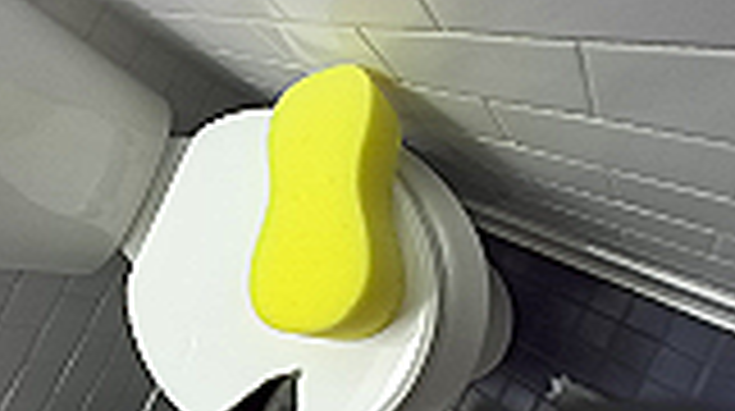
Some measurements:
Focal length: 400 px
1. please estimate depth for the sponge at 330,203
Use mm. Return JSON.
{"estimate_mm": 309}
2. Along the viewing direction, how far away is point 299,258? Use mm. Return JSON.
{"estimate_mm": 307}
3. What's the camera depth reading for point 143,66? Use mm. Return JSON.
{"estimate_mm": 724}
4. Point 276,93 is how far from the camera? Use mm. Return JSON.
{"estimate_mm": 648}
5. Estimate the distance from the camera to point 11,317. Use mm. Return JSON.
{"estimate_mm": 710}
6. Next: point 636,207 or point 563,358, which is closer to the camera? Return JSON.
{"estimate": "point 636,207"}
7. Give me the depth of point 25,216. Use mm. Return JSON.
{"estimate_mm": 528}
